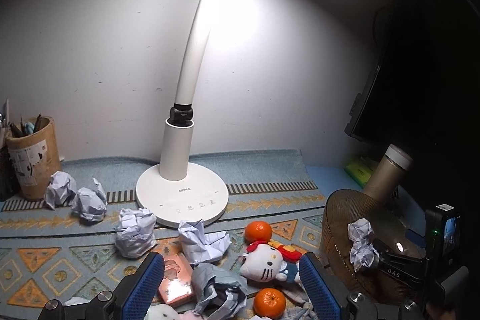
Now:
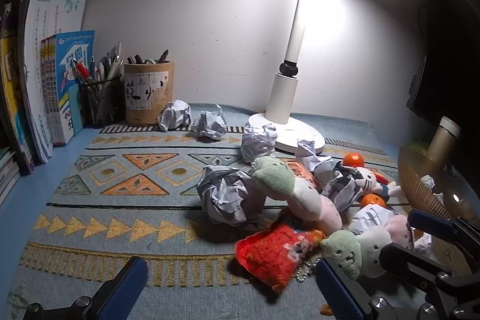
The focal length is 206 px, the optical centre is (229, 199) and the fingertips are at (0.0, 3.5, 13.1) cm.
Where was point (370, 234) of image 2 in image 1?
out of view
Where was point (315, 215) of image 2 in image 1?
out of view
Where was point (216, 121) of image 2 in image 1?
[91, 205]
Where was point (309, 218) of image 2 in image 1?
out of view
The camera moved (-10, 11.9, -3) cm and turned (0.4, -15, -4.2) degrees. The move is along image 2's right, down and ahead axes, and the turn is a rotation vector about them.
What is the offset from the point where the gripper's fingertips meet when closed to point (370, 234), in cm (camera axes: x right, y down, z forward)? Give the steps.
Match in image 1: out of view, so can't triangulate
Depth by eye ≈ 15.7 cm
Right of the camera ≈ 13.0 cm
Down from the camera ≈ 3.3 cm
Offset = (right, down, depth) − fingertips = (13.0, 3.3, 15.7) − (0.0, 3.5, 13.1) = (13.0, -0.2, 2.6) cm
Would the fingertips close on that exact spot? no
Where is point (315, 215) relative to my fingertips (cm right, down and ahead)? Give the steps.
Match in image 1: out of view, so can't triangulate
Depth by eye ≈ 17.7 cm
Right of the camera ≈ 7.8 cm
Down from the camera ≈ 1.5 cm
Offset = (right, down, depth) − fingertips = (7.8, 1.5, 17.7) − (0.0, 3.5, 13.1) = (7.8, -2.0, 4.6) cm
Would the fingertips close on that exact spot? no
